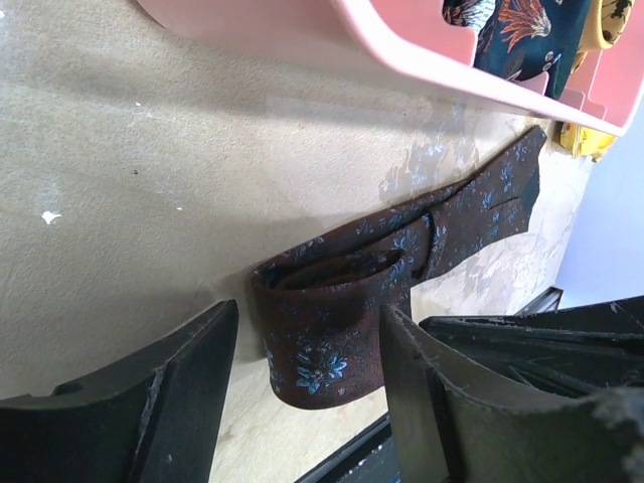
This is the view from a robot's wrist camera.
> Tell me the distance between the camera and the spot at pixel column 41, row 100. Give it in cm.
Around 9.8 cm.
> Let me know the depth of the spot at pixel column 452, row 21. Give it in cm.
Around 9.3 cm.
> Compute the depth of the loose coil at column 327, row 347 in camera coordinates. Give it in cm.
Around 14.8 cm.
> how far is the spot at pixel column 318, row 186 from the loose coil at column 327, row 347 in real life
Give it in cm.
Around 7.4 cm.
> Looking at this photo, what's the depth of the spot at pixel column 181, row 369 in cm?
Around 8.9 cm.
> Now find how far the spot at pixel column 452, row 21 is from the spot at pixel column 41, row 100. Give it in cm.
Around 10.4 cm.
